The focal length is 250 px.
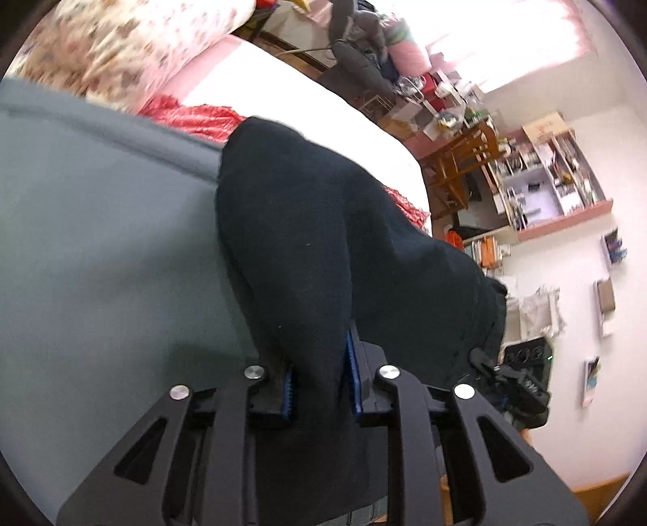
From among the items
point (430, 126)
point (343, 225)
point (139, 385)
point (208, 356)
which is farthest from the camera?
point (430, 126)

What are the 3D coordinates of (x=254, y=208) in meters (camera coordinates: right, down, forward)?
(-0.033, -0.027, 0.113)

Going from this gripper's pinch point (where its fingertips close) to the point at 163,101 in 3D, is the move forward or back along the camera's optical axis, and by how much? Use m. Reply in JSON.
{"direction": "forward", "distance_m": 0.233}

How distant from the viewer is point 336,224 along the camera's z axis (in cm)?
12.1

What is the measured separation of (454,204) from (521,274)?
966 mm

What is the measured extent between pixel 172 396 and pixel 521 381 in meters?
0.347

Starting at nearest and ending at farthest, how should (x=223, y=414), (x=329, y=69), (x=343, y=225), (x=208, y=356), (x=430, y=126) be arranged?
(x=223, y=414) < (x=208, y=356) < (x=343, y=225) < (x=329, y=69) < (x=430, y=126)

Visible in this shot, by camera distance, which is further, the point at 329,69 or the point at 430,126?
the point at 430,126

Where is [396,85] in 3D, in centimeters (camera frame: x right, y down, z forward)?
(43.9, -108.1, 115.3)

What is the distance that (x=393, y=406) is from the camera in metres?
0.067

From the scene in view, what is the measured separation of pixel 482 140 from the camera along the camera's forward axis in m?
1.335

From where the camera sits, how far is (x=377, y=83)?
1.069 m

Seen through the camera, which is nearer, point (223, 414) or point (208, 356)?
point (223, 414)

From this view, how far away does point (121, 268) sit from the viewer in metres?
0.089

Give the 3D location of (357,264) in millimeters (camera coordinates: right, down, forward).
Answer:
(19, 0, 136)

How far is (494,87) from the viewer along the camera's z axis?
141.8cm

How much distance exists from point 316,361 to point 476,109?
2.418m

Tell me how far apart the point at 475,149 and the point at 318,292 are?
1911mm

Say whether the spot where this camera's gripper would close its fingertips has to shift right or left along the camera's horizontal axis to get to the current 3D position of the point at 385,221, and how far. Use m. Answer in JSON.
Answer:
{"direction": "right", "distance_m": 0.037}

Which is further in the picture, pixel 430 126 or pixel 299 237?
pixel 430 126

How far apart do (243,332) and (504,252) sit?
237.8cm

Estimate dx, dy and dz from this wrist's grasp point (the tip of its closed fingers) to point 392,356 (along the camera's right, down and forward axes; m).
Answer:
(0.047, 0.027, 0.025)

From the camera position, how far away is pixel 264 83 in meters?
0.599

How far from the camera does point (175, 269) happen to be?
0.107 meters

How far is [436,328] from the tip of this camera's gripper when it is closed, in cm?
10.7

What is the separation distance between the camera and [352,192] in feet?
0.431

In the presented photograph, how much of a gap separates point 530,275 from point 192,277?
2.602 m
